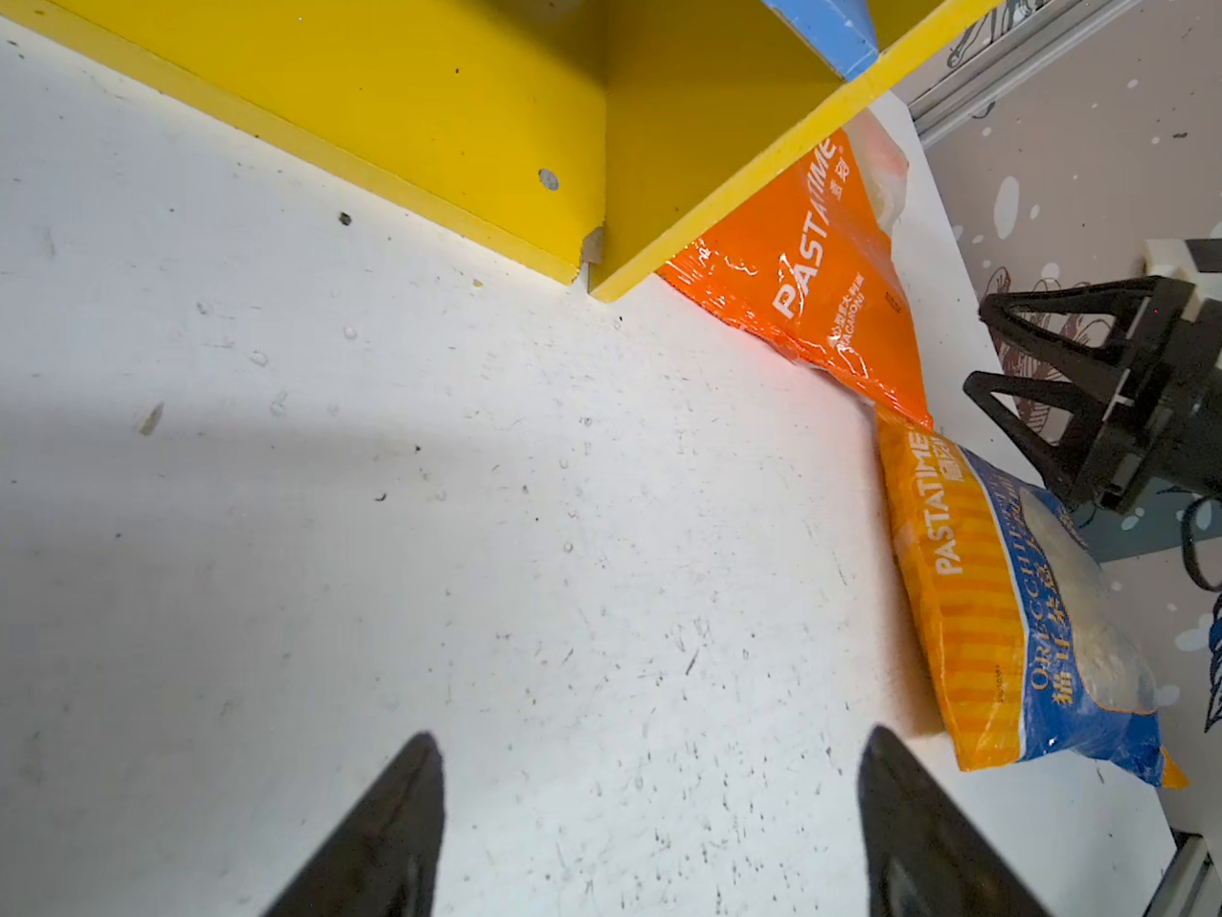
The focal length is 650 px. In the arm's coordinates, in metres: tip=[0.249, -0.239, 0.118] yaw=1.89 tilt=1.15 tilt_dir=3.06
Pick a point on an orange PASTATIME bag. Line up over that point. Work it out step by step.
Orange PASTATIME bag: at (789, 267)
Where the gripper would land: (359, 778)
Gap right in the image ≈ 0.165 m
Gap up in the image ≈ 0.221 m
Image right, in the arm's axes = (cos(yaw), sin(yaw)) = (cos(1.89), sin(1.89)) = (-0.314, 0.949)
Image up, in the arm's axes = (-sin(yaw), cos(yaw)) = (-0.949, -0.314)
Move = gap right × image right + gap up × image up = 0.165 × (-0.314, 0.949) + 0.221 × (-0.949, -0.314) = (-0.262, 0.087) m
Target = tip + move = (0.249, -0.239) + (-0.262, 0.087) = (-0.013, -0.152) m
Length of the move = √((-0.262)² + 0.087²) = 0.276 m
Lined up before the move (within 0.02 m)? 0.276 ≥ 0.02, so no
